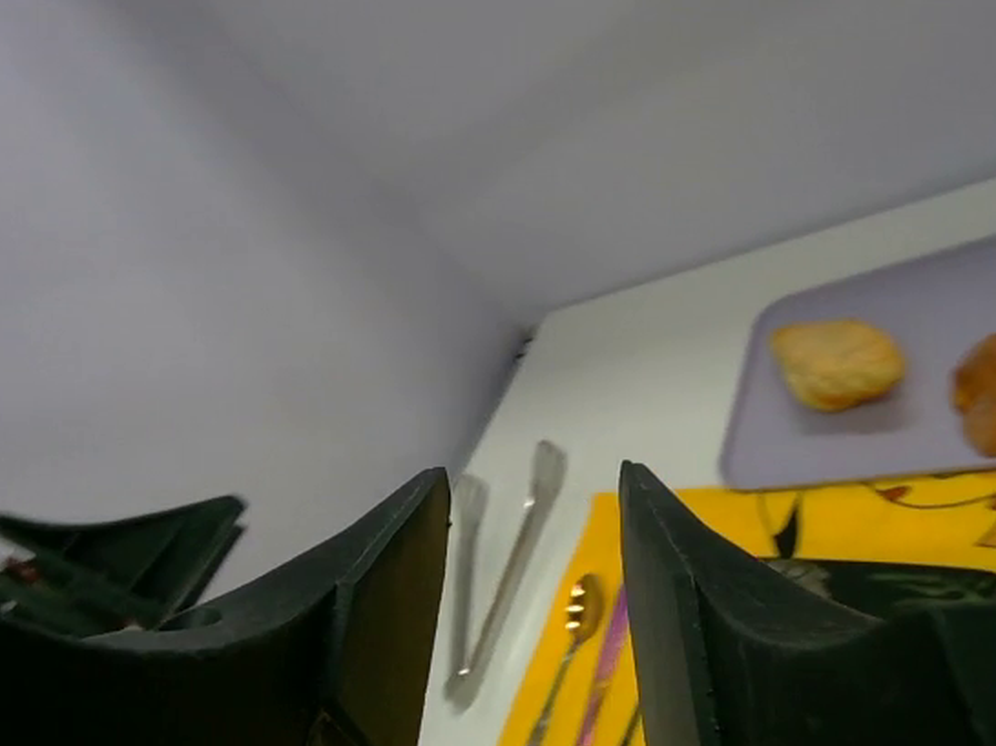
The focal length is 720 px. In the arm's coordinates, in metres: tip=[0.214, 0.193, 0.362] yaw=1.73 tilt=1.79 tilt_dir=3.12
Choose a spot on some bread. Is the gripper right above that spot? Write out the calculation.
Bread: at (836, 362)
Spot straight below the gripper: below the picture
Offset right in the picture ≈ 0.049 m
Offset up in the picture ≈ 0.337 m
Picture right, in the arm's axes = (cos(yaw), sin(yaw)) = (cos(1.73), sin(1.73)) = (-0.159, 0.987)
Picture up, in the arm's axes = (-sin(yaw), cos(yaw)) = (-0.987, -0.159)
Move = offset right * picture right + offset up * picture up = 0.049 * (-0.159, 0.987) + 0.337 * (-0.987, -0.159) = (-0.340, -0.005) m
Goal = tip + move = (0.214, 0.193) + (-0.340, -0.005) = (-0.126, 0.188) m
Distance to move = sqrt((-0.340)^2 + (-0.005)^2) = 0.340 m
Lined up (within 0.02 m)? 0.340 >= 0.02, so no
